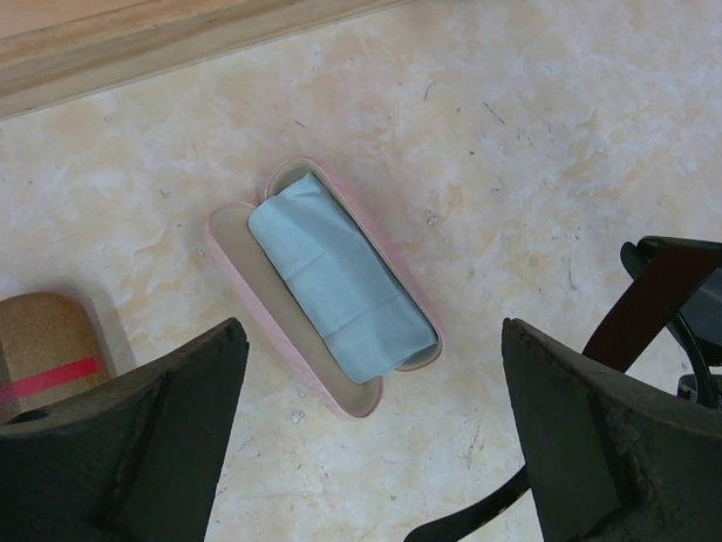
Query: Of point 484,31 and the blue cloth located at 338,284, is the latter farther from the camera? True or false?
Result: False
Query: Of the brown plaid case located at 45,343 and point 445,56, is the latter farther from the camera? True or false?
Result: True
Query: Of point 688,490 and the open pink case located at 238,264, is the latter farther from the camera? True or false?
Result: True
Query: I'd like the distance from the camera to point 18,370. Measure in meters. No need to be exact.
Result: 0.25 m
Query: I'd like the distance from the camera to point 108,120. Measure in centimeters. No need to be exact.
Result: 31 cm
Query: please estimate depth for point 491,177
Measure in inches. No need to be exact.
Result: 14 in
